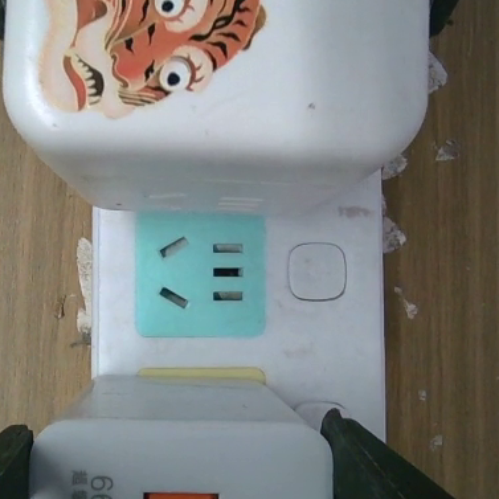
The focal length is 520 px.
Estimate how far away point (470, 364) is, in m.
0.166
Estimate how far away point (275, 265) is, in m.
0.137
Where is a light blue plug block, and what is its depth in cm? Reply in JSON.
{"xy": [200, 283], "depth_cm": 13.6}
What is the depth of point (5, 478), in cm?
7.9
